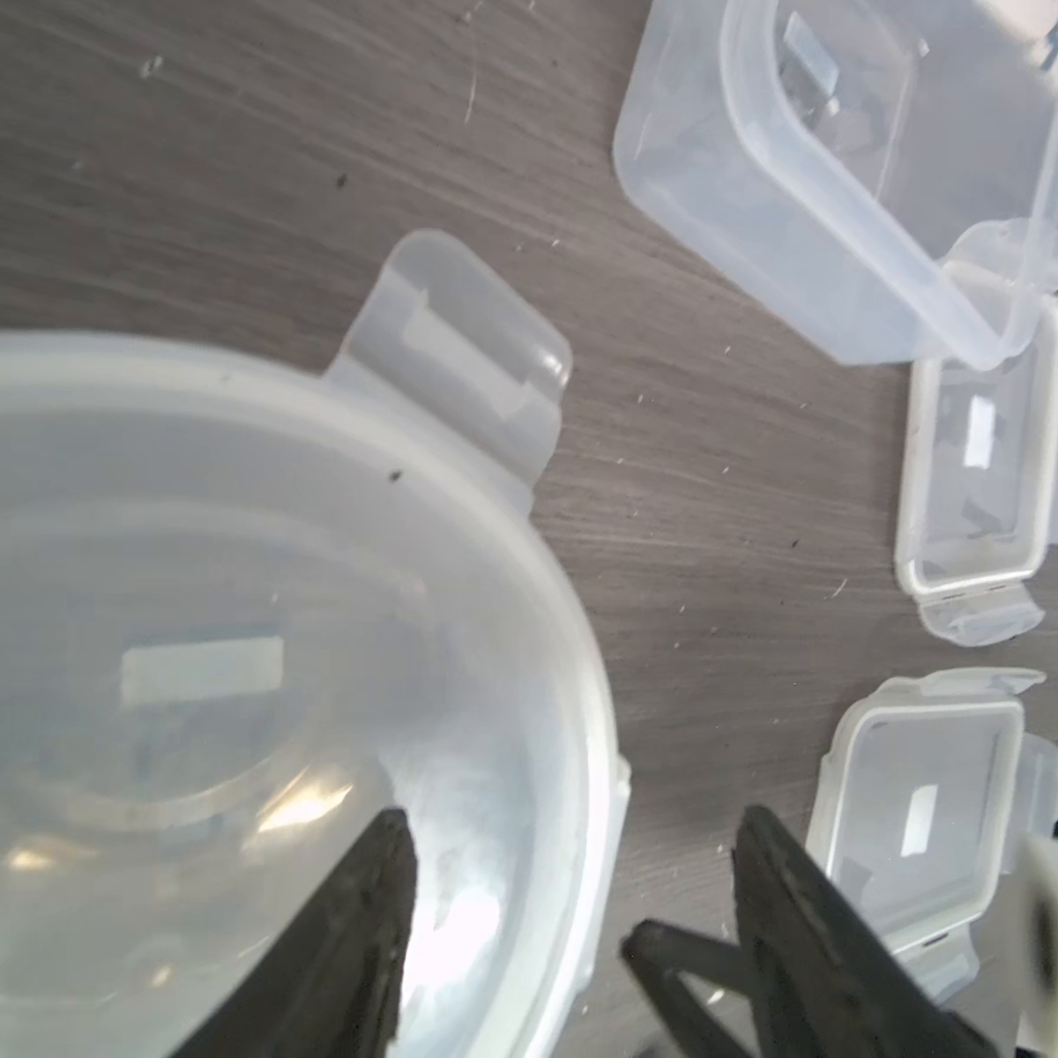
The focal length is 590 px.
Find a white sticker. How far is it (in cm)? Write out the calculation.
Position in the image: (920, 817)
Edges: (912, 855), (926, 785)
Size in pixels = sqrt((926 - 912)^2 + (855 - 785)^2) = 71 px
Physical size: about 4.1 cm
Depth = focal length * physical size / size in pixels = 590 * 4.1 / 71 = 34.1 cm
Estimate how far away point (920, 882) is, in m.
0.367
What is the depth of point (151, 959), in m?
0.153
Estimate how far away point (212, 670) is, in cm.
15.6
